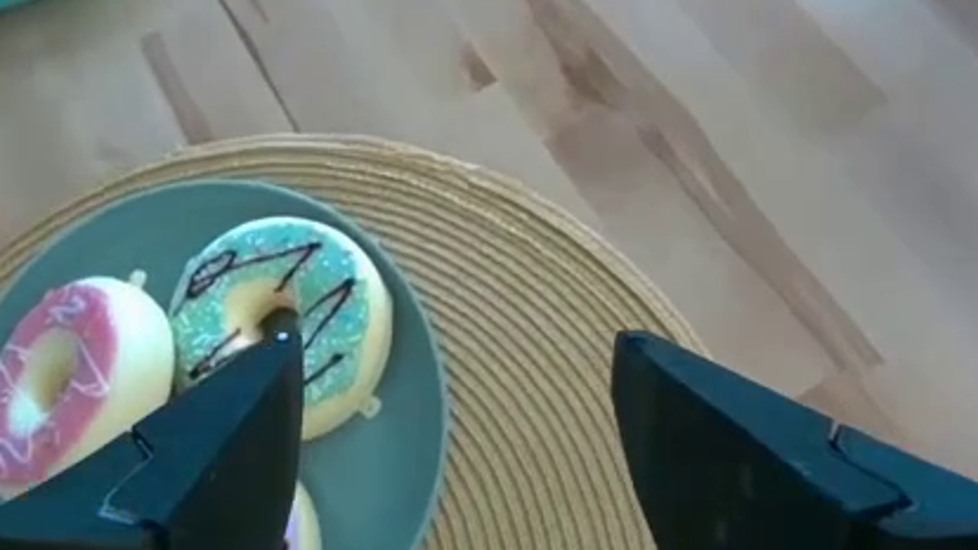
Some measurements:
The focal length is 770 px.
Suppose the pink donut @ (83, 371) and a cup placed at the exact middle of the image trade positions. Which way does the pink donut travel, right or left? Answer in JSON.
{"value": "right"}

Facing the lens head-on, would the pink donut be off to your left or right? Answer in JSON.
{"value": "right"}

